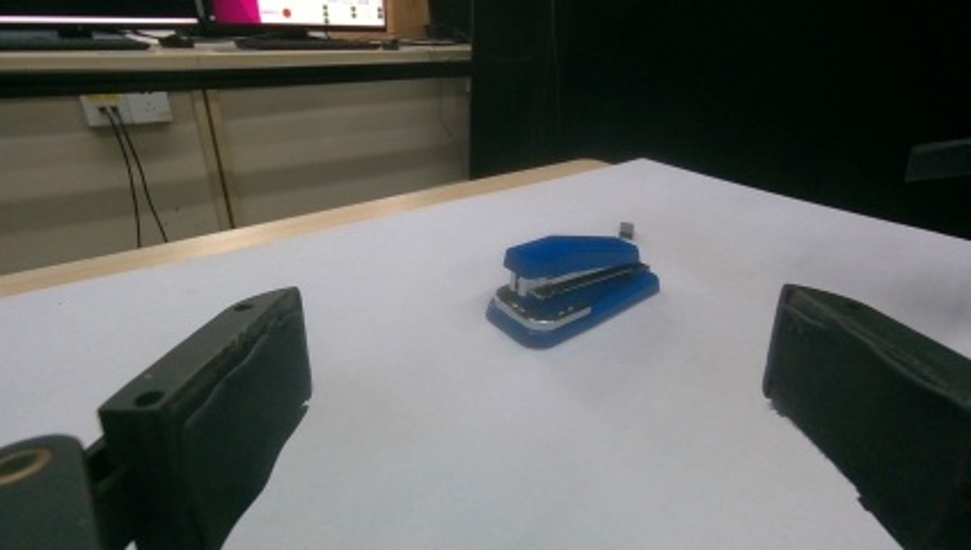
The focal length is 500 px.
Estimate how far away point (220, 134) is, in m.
1.37
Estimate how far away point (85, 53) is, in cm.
111.5
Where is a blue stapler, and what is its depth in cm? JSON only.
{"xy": [580, 276], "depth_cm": 33.3}
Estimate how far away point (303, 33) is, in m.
1.63
